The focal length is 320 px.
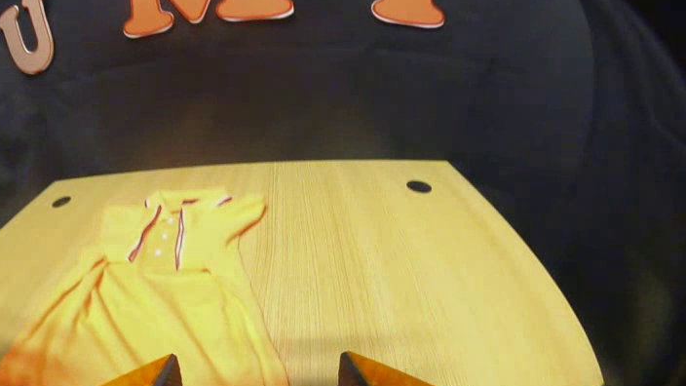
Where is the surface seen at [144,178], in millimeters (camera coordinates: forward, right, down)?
(608, -446, -48)

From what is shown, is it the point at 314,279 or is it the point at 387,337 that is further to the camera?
the point at 314,279

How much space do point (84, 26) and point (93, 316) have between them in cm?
68.1

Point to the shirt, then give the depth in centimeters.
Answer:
(171, 328), 25.6 centimeters

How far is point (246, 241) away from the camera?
0.42 meters

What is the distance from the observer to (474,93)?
0.66 meters

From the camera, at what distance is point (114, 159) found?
0.62 meters

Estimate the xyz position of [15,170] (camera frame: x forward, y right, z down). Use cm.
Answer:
(47.7, -84.0, -11.3)

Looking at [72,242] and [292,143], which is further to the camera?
[292,143]

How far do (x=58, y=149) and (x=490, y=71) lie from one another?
3.619 feet

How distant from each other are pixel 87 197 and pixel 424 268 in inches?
26.90

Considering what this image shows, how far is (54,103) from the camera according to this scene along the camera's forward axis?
491mm

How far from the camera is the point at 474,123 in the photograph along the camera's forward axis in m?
0.71

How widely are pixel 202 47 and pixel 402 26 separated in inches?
16.07

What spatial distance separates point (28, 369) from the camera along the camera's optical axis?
146 millimetres

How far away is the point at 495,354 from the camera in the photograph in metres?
0.27

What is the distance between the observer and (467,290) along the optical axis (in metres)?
0.36

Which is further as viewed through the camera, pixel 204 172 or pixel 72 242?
pixel 204 172
